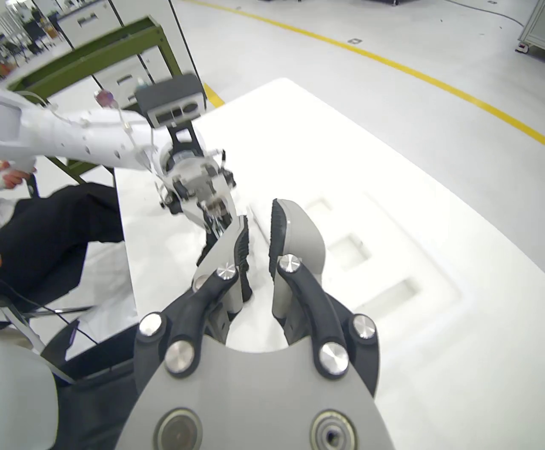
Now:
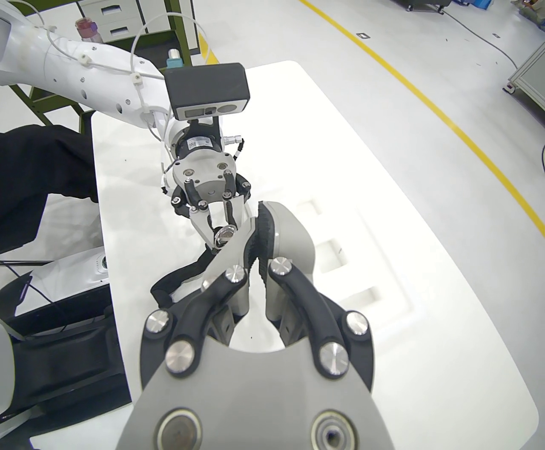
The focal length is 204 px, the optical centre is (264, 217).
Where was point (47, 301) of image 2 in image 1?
[93, 343]
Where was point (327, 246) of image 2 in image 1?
[347, 242]
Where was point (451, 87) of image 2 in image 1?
[459, 63]
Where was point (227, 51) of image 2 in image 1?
[230, 90]
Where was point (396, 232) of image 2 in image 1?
[424, 214]
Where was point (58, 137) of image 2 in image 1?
[89, 191]
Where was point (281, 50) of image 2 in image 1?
[278, 77]
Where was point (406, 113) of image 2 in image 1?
[417, 100]
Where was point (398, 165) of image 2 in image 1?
[422, 152]
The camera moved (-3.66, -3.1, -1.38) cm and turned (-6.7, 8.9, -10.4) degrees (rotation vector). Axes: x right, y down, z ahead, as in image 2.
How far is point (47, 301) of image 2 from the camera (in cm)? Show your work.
Same point in image 1: (93, 343)
Lens distortion: too large to triangulate
Depth by eye ~ 52.5 cm
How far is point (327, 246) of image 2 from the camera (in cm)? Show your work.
Same point in image 1: (347, 242)
Lens distortion: small
With the camera's turn undone = (347, 242) rotated by (6.7, -8.9, 10.4) degrees = (308, 228)
Parallax in x = 308 - 327 = -19 px
Pixels from centre = 308 - 264 = 44 px
Depth = (focal length * move right - pixels from centre * move ahead) / parallax = (204 * (-3.66) - 44 * (-1.38)) / (-19) = (-746.64 - (-60.72)) / (-19) = -685.92 / (-19) = 36.1 cm
